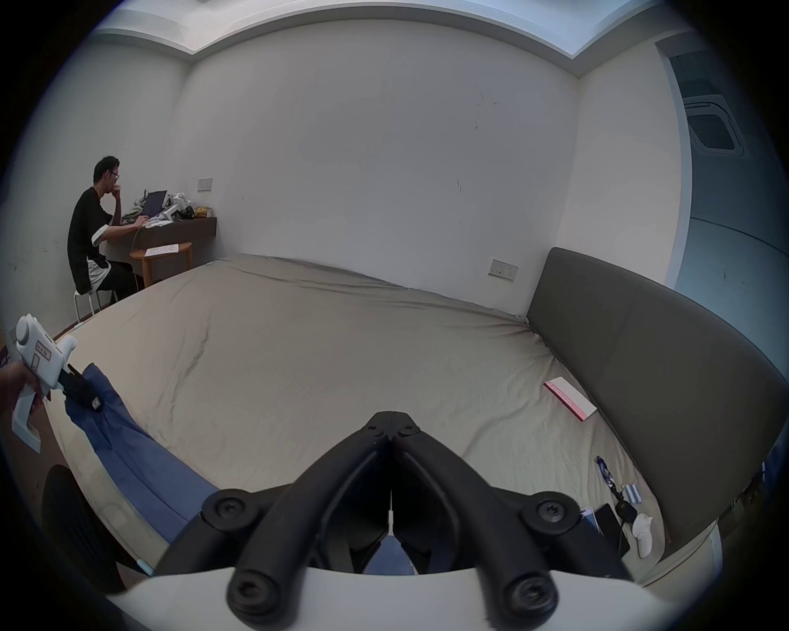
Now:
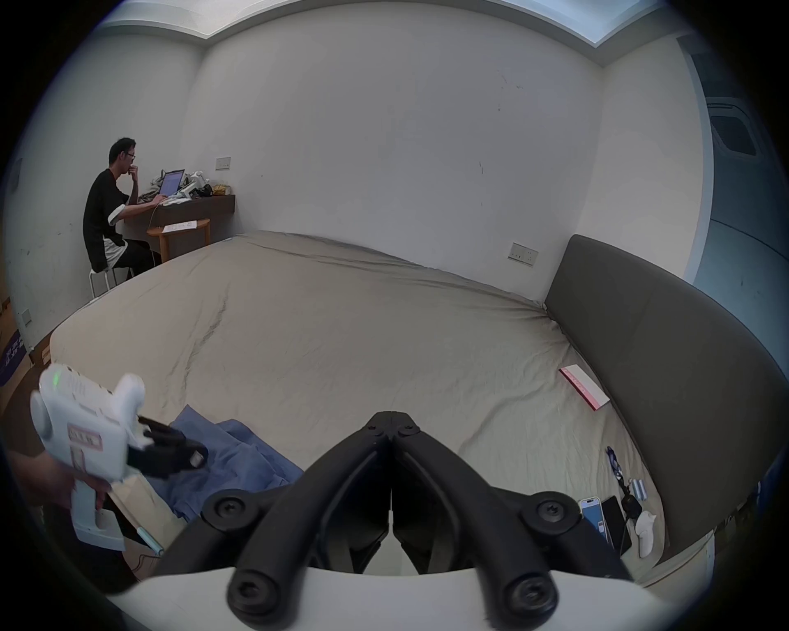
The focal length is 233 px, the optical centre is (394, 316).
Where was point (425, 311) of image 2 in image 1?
[408, 334]
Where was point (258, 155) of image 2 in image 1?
[239, 177]
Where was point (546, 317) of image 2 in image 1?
[529, 331]
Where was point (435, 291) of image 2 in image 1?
[417, 312]
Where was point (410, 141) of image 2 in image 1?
[388, 162]
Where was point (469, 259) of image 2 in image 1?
[450, 277]
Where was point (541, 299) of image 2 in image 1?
[523, 313]
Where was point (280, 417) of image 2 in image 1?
[267, 450]
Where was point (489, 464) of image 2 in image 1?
hidden
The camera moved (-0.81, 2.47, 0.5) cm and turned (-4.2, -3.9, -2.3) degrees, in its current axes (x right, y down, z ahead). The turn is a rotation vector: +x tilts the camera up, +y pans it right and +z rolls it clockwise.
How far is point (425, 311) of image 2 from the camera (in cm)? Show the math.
Same point in image 1: (408, 334)
Lens distortion: small
Corrected for the turn = (408, 334) rotated by (4.2, 3.9, 2.3) degrees = (424, 318)
Parallax in y = 318 - 311 = 7 px, too small to triangulate
Depth ~ 86.2 cm
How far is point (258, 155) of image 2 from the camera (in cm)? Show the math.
Same point in image 1: (239, 177)
Lens distortion: too large to triangulate
Depth ~ 116.9 cm
